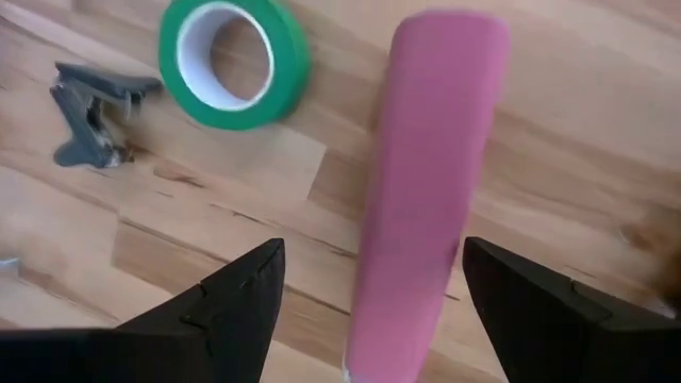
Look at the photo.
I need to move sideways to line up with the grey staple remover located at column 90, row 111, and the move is 14 centimetres left.
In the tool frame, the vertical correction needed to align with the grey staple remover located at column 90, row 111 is 3 centimetres up.
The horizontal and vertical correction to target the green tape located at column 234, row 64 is 7 centimetres left and 6 centimetres up.
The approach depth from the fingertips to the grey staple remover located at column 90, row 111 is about 8 centimetres.
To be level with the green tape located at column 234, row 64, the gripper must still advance 8 centimetres.
